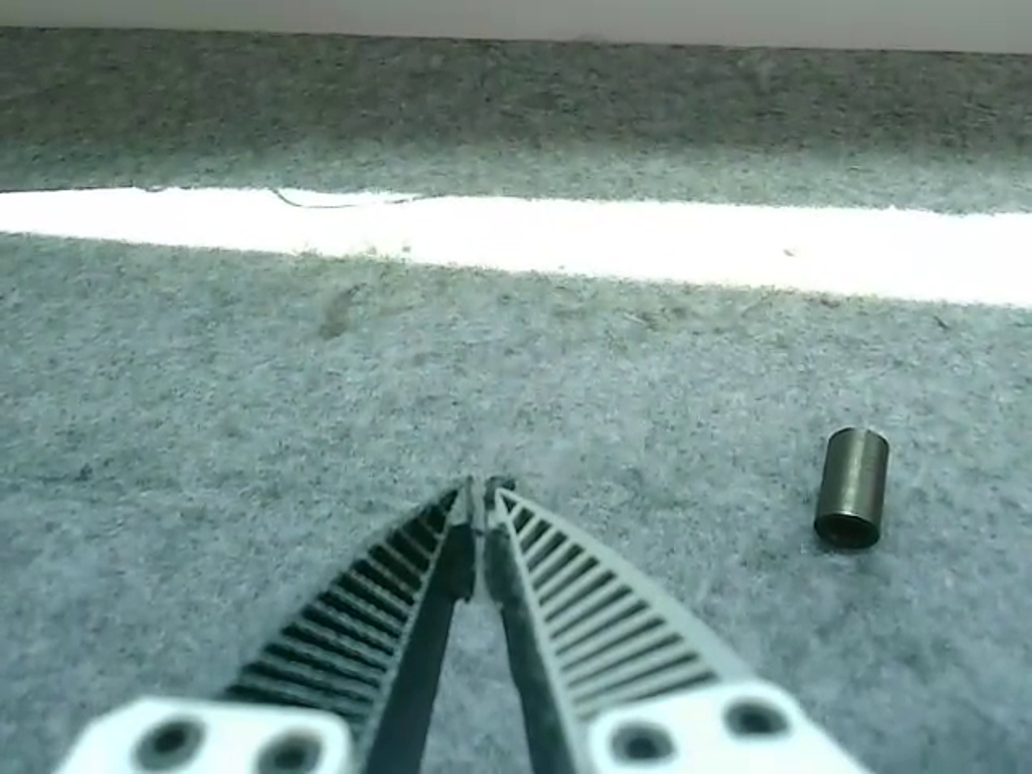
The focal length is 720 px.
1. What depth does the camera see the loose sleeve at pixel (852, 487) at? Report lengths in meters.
0.215
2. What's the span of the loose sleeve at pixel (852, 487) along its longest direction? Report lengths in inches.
1.5
